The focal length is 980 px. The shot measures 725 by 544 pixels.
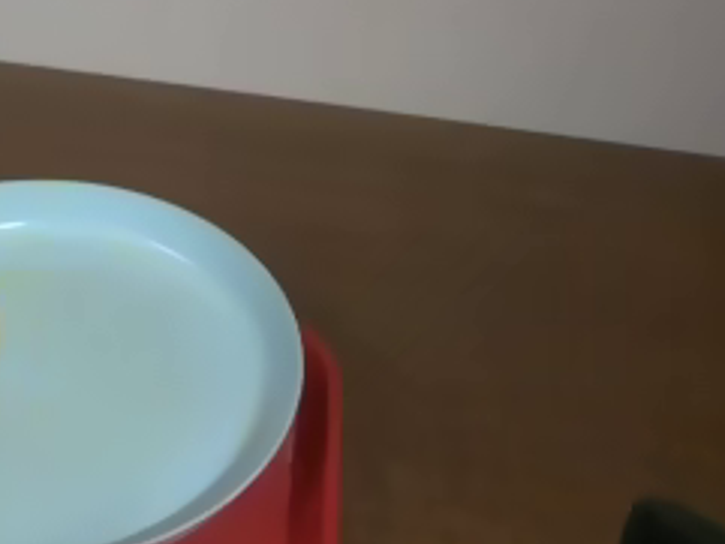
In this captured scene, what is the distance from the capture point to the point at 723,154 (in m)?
0.641

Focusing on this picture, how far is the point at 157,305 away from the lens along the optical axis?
0.388 meters

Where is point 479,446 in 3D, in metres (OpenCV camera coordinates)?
(0.040, 0.063, 0.380)

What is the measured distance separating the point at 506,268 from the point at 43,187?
0.220 m

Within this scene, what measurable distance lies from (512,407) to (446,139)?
233 mm

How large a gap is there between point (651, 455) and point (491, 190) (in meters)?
0.193

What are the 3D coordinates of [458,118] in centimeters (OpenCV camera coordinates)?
(5.7, -9.5, 62.3)

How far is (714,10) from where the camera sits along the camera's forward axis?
59.1cm

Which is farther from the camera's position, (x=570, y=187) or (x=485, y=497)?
(x=570, y=187)

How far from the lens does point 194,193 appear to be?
1.602 feet

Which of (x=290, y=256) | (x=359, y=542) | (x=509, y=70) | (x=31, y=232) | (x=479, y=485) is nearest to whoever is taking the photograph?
(x=359, y=542)

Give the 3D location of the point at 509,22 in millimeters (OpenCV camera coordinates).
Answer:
(84, -146, 591)

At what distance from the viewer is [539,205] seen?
54.7 centimetres

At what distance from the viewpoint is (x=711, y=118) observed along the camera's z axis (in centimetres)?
62.8

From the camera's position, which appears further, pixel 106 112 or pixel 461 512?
pixel 106 112

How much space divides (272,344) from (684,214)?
287mm

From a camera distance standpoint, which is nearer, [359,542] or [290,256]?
[359,542]

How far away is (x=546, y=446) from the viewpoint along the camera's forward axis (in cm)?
38.9

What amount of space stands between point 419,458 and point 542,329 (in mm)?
108

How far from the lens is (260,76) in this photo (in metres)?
0.603

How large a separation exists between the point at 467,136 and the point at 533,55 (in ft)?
0.199

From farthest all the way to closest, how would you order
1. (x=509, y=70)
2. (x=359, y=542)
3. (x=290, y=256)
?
(x=509, y=70), (x=290, y=256), (x=359, y=542)

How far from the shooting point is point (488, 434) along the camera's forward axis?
386mm
